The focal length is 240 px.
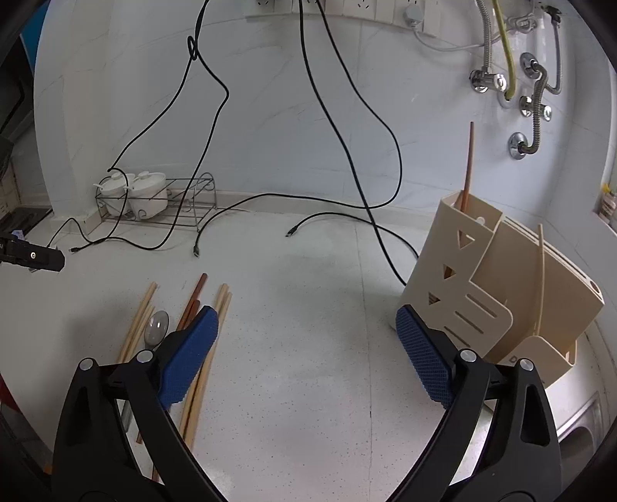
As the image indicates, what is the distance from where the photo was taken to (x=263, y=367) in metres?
0.225

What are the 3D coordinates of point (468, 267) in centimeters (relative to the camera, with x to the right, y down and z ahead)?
(14.0, 1.9, 17.1)

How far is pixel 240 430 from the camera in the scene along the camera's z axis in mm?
164

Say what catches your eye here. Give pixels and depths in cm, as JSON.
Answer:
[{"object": "beige slotted plastic utensil holder", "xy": [482, 293], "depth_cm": 16.3}]

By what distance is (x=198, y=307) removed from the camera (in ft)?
0.910

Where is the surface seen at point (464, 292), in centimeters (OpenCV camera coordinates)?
(14.3, 4.3, 17.9)

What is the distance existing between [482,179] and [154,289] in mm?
654

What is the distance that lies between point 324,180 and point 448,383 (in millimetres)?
427

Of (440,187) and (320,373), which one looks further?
(440,187)

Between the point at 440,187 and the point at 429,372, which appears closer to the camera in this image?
the point at 429,372

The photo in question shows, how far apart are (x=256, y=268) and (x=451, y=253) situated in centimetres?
26.5

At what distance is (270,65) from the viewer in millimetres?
323

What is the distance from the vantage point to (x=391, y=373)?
0.223 m

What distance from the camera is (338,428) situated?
0.568ft

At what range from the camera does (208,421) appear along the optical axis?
165 millimetres

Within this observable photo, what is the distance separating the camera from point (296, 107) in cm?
37.0

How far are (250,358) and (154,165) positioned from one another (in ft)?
1.567

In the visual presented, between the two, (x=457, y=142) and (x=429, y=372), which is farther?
(x=457, y=142)
